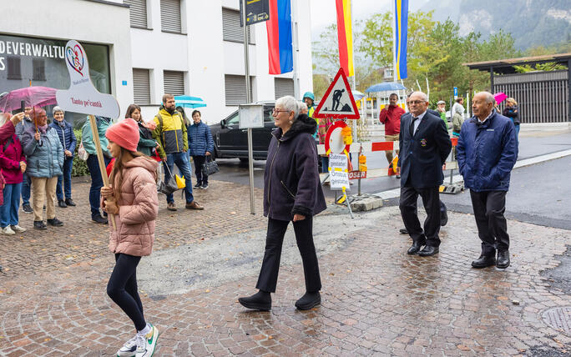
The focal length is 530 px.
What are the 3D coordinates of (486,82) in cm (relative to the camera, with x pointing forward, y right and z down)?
(5822, 2201, -1057)

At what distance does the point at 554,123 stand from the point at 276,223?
3354 cm

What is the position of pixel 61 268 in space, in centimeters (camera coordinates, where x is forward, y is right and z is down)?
(643, -271, 109)

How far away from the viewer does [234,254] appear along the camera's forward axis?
6.81 m

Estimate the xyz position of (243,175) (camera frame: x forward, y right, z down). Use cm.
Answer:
(1509, -120, -8)

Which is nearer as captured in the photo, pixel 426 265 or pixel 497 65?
pixel 426 265

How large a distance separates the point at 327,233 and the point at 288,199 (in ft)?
10.3

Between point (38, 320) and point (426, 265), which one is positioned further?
point (426, 265)

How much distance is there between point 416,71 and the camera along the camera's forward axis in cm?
4669

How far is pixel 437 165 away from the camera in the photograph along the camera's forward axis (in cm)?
649

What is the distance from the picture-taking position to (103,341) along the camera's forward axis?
4285mm

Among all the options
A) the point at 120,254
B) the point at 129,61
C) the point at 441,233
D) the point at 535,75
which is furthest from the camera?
the point at 535,75

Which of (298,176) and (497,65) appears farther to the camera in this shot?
(497,65)

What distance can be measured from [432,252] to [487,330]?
2276 mm

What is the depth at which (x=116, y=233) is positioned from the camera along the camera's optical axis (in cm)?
399

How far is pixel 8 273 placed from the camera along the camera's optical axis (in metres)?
6.26

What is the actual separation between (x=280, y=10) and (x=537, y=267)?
11.2 metres

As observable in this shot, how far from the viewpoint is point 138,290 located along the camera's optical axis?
218 inches

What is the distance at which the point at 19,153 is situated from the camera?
8180 mm

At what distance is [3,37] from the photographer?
15.6 meters

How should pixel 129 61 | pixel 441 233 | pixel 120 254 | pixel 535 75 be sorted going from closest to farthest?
pixel 120 254 < pixel 441 233 < pixel 129 61 < pixel 535 75

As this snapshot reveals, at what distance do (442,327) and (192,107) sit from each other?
16.1 metres

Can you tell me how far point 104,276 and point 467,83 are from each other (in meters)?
54.2
